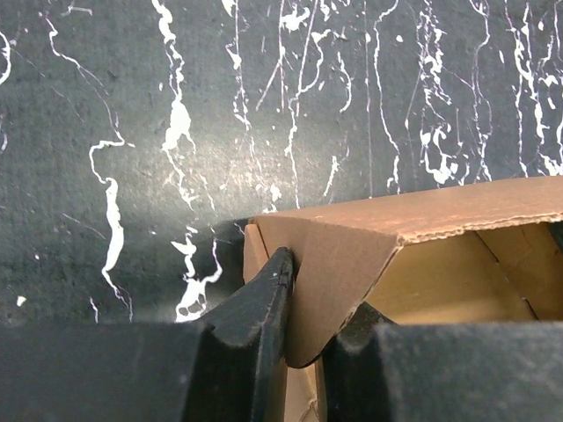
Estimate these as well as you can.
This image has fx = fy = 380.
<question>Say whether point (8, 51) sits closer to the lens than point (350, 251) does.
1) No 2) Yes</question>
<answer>1) No</answer>
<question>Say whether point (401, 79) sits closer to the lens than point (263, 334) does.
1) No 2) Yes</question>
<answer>1) No</answer>
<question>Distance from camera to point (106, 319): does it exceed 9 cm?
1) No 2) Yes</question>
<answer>2) Yes</answer>
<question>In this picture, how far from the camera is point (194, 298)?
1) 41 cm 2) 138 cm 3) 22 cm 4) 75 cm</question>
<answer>3) 22 cm</answer>
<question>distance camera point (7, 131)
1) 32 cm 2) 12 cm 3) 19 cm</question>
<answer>3) 19 cm</answer>
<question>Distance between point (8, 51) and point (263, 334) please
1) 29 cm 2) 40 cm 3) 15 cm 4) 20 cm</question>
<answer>4) 20 cm</answer>
